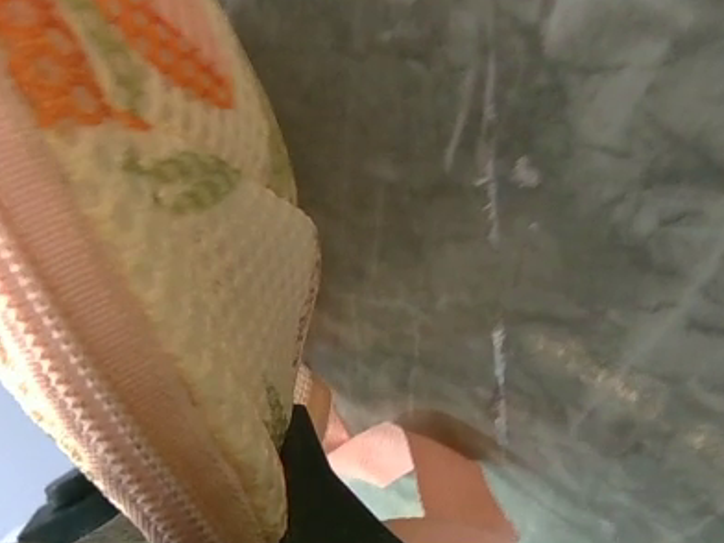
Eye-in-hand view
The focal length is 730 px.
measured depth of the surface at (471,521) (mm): 195
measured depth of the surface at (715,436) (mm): 127
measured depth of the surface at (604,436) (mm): 152
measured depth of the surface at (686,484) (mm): 138
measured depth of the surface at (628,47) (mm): 109
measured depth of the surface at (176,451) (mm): 70
